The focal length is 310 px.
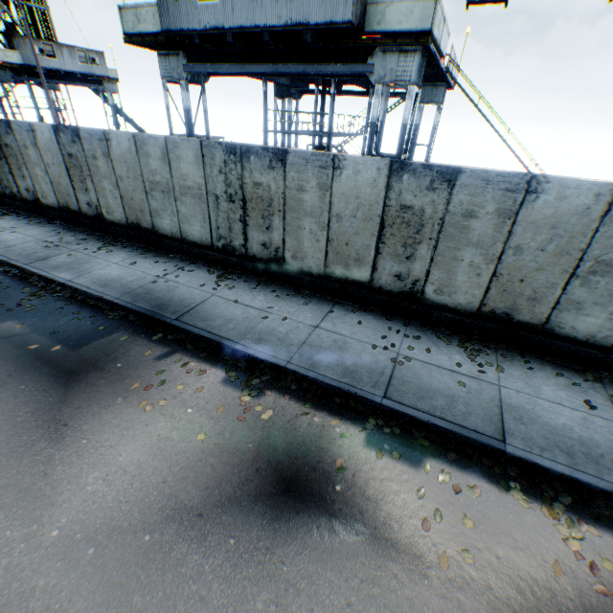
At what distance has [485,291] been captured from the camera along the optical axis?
257 inches

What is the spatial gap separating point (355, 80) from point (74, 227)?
1445 centimetres

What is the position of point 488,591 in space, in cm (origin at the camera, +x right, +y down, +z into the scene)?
(197, 309, 332)

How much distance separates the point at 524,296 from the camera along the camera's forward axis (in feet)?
20.5

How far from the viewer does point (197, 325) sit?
6.83m

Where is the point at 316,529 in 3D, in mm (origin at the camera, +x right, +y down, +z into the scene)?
(123, 2716, 3738)

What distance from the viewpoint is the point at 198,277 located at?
28.9 ft

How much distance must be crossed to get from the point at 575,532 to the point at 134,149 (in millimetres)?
12274

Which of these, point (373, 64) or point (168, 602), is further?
point (373, 64)

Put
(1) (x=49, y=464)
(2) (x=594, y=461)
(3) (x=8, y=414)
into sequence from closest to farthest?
(1) (x=49, y=464) < (2) (x=594, y=461) < (3) (x=8, y=414)

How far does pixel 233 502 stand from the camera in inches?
155

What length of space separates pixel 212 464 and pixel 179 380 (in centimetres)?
186

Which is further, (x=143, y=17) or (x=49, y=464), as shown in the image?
(x=143, y=17)

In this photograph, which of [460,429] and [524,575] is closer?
[524,575]

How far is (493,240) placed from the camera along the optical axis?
604 centimetres

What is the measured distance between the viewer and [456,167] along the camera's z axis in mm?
5750

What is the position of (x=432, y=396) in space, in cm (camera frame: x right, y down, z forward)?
(223, 158, 542)

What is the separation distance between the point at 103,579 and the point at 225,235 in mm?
7524

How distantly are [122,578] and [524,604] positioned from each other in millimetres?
4273

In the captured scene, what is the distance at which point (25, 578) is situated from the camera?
3.20 meters

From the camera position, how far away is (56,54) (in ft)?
81.4

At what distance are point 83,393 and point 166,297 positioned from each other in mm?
3023

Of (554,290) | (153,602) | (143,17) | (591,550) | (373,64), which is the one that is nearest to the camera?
(153,602)
